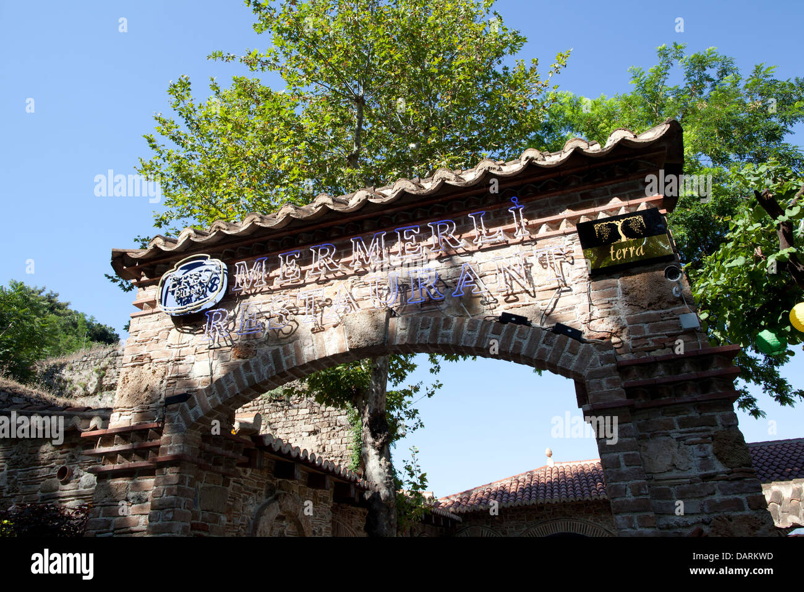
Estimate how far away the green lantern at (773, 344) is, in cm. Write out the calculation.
Edge pixels: (755, 342), (787, 342)
Real span ≈ 29.9 cm
Span in pixels = 787 − 755 = 32 px
Focal length ≈ 520 px
Distance from the camera = focal length × real span ÷ span in pixels = 520 × 29.9 ÷ 32 = 485.9 cm
